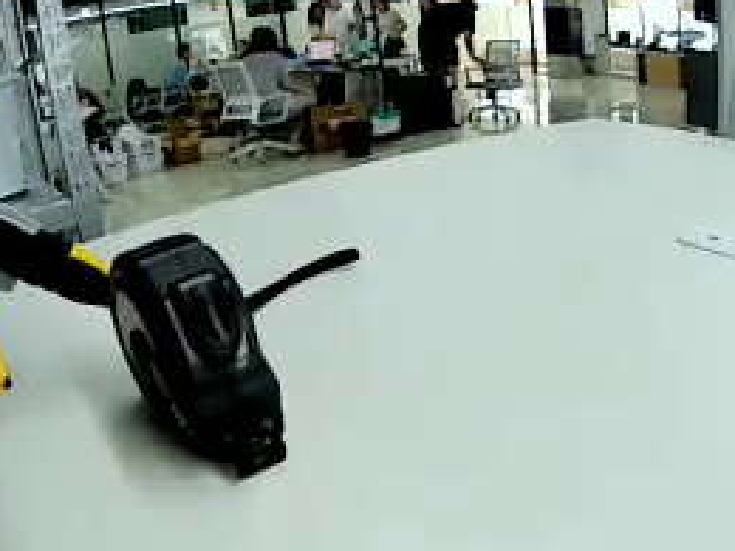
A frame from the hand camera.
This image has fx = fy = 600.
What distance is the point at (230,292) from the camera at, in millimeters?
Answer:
239 millimeters
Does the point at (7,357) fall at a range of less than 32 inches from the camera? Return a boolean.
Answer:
true
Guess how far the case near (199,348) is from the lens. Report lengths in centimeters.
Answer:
23 centimeters
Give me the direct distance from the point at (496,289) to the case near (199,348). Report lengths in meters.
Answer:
0.22 meters
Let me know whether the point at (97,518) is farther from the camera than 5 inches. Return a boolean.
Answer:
true
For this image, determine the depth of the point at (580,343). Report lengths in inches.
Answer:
12 inches
